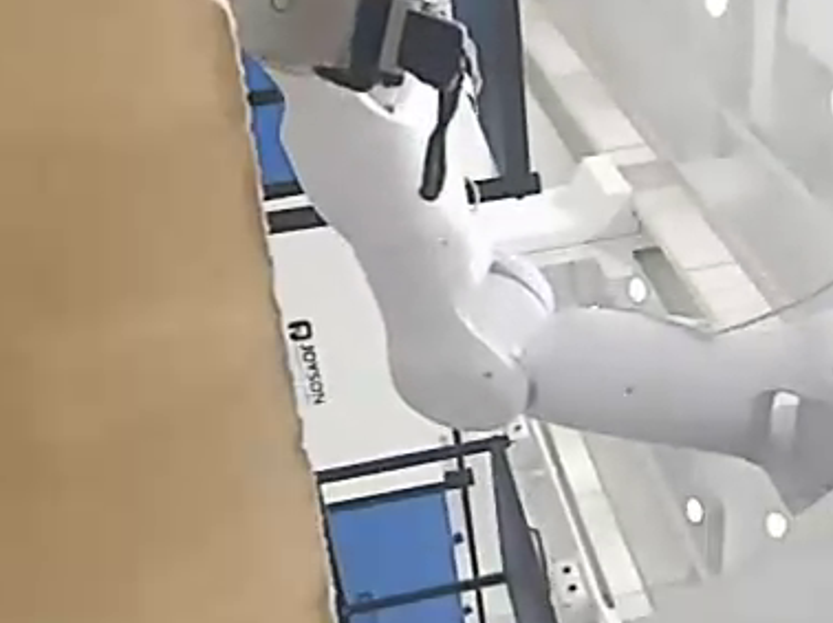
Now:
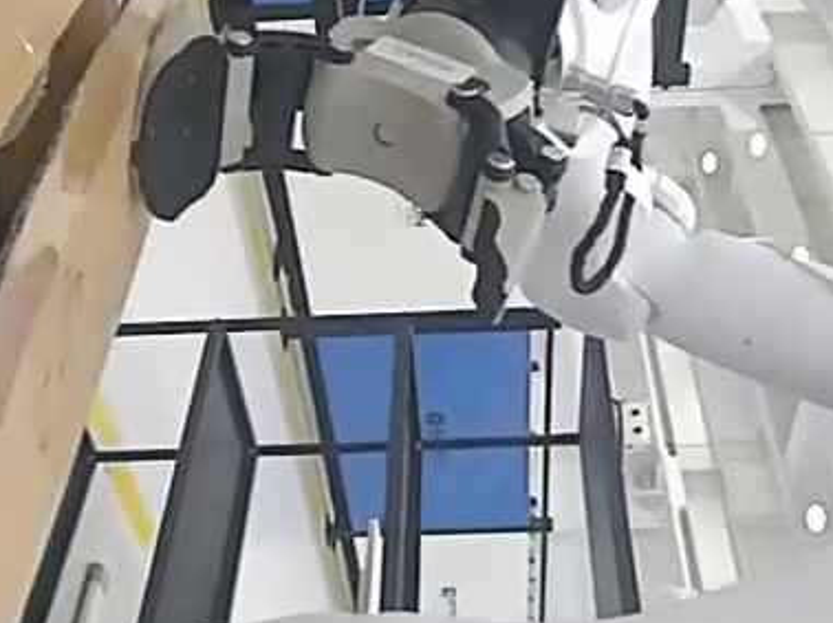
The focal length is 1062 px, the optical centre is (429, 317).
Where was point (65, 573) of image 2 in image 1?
out of view
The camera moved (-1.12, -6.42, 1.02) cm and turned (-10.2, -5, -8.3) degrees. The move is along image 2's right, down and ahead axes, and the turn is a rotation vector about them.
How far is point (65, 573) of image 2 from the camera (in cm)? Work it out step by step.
Match in image 1: out of view, so can't triangulate
Depth ≈ 199.4 cm
